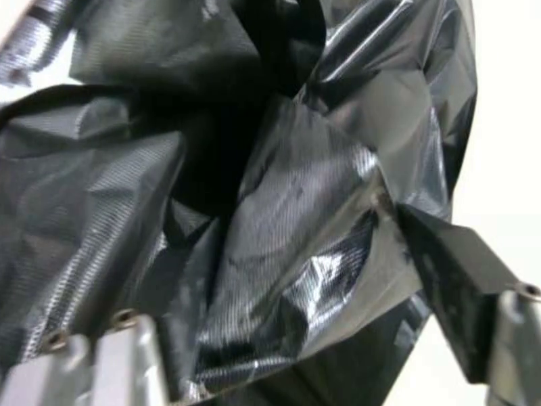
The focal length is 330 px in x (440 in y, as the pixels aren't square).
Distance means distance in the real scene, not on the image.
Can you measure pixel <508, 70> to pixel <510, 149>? ~53 millimetres
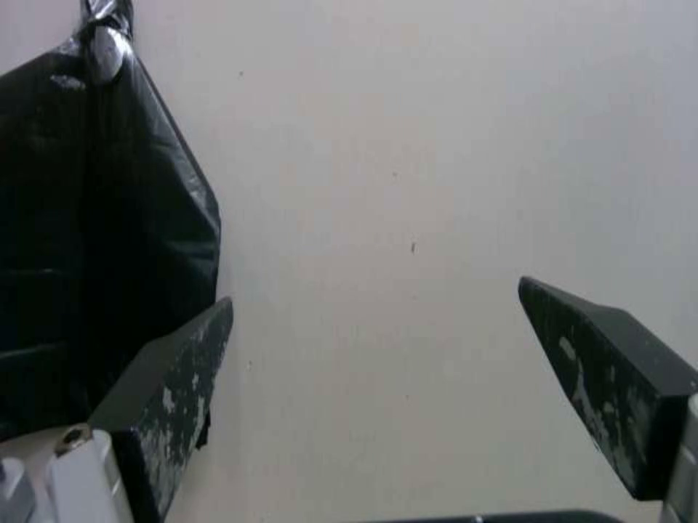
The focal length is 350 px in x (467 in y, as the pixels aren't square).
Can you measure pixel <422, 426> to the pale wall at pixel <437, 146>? ~329 millimetres
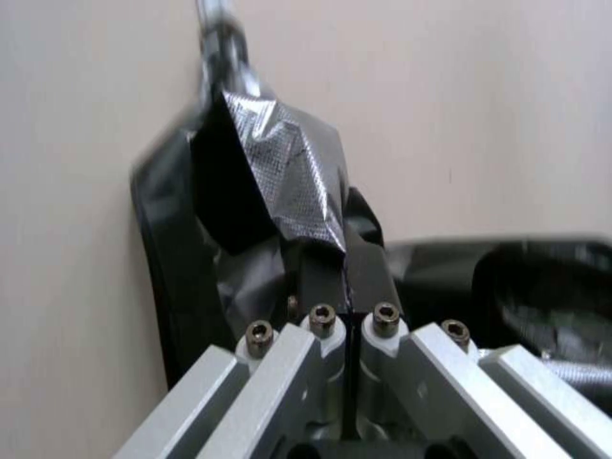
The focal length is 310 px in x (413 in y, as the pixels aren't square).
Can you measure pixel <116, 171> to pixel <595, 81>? ~1127 millimetres
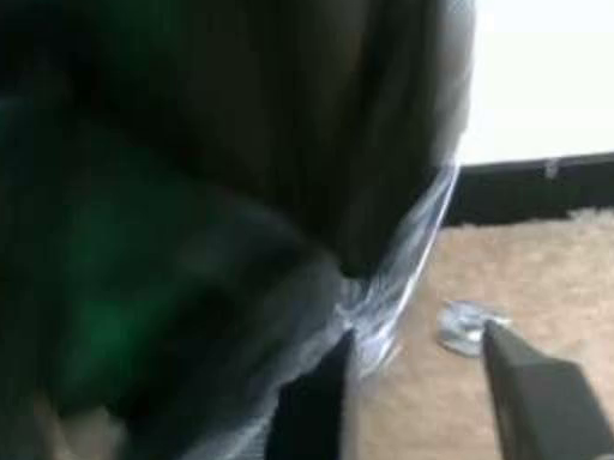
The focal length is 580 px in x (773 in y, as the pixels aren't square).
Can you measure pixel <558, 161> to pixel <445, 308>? ~175 millimetres
